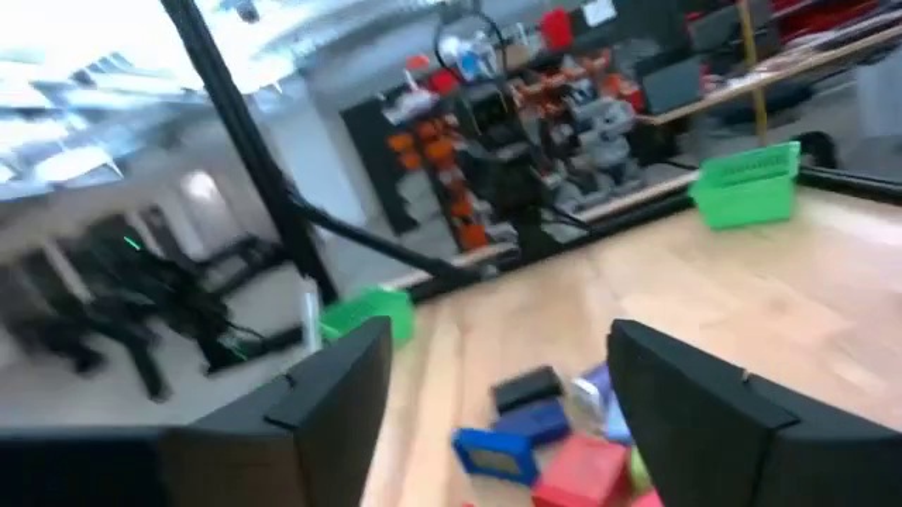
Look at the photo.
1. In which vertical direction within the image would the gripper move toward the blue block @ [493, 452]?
down
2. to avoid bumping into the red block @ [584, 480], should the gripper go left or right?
left
